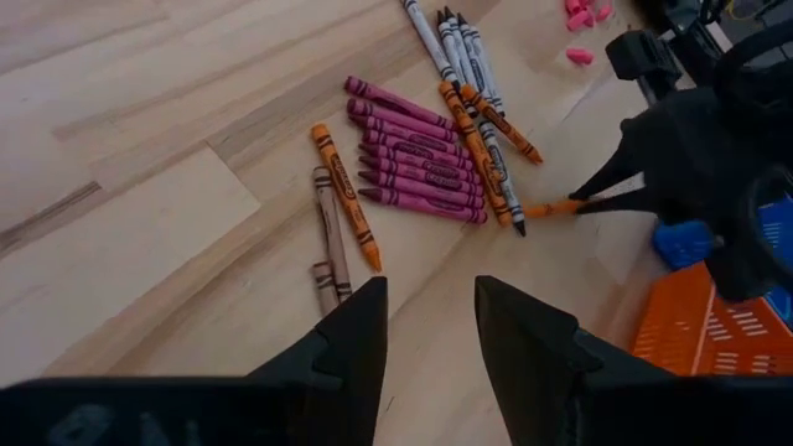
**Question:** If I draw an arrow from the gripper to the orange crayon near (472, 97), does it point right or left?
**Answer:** right

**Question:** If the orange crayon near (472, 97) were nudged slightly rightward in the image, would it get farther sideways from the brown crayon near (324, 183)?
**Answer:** yes

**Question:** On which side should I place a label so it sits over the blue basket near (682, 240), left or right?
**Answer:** right

